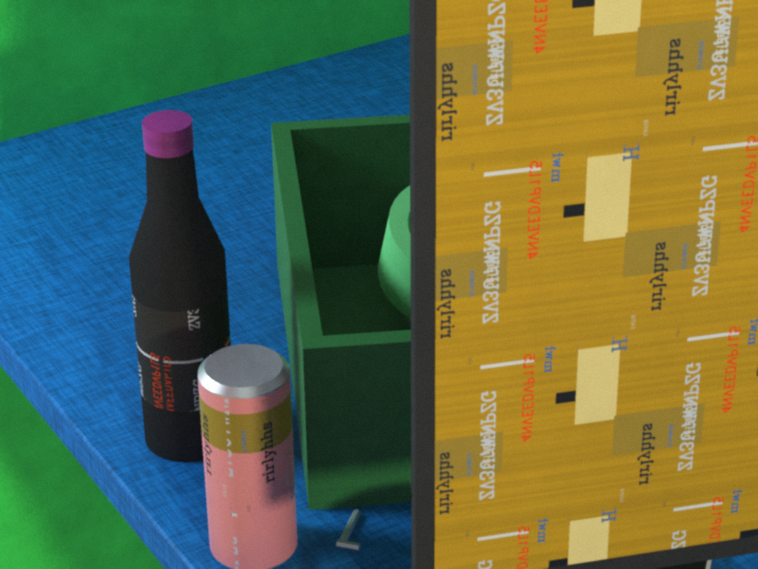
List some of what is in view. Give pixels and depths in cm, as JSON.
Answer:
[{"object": "bottle", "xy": [175, 290], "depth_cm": 121.7}]

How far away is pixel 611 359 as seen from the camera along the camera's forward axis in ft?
2.911

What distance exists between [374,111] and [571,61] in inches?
36.08

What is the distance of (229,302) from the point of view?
1.452 meters

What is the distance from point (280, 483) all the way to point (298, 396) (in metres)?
0.127

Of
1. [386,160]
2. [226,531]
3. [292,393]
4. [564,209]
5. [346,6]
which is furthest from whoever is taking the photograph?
[346,6]

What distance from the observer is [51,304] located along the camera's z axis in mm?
1453

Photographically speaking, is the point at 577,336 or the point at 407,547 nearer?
the point at 577,336

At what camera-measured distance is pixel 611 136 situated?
2.716ft

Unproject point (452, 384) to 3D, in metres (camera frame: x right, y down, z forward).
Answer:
(0.032, 0.044, 0.875)

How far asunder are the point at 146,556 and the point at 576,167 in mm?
1225

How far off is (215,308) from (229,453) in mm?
127

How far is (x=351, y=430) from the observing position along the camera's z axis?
121.3cm

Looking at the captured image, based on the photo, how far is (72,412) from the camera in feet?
4.380

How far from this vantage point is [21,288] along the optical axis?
1.472m

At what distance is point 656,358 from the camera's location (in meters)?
0.893

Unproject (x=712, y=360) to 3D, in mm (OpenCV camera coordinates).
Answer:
(151, 34, 900)
